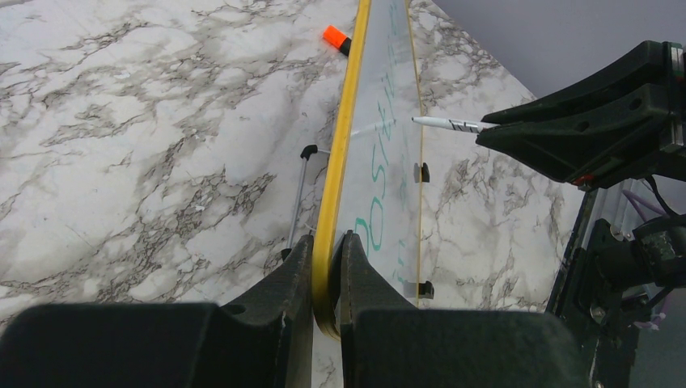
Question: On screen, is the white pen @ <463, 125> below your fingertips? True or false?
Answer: False.

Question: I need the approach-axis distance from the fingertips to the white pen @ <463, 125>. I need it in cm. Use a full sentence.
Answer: Counting only the direction the gripper points, the white pen @ <463, 125> is ahead of the jaw tips by 16.2 cm.

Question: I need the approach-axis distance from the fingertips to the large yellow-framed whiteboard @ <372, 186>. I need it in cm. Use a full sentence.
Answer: Counting only the direction the gripper points, the large yellow-framed whiteboard @ <372, 186> is ahead of the jaw tips by 4.8 cm.

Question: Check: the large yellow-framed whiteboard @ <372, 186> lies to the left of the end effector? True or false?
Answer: false

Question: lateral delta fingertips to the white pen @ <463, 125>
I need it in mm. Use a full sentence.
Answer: The left-right offset of the white pen @ <463, 125> with respect to the end effector is 110 mm right.

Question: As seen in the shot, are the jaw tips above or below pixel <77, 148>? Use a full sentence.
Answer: The jaw tips appear below pixel <77, 148> in the shot.

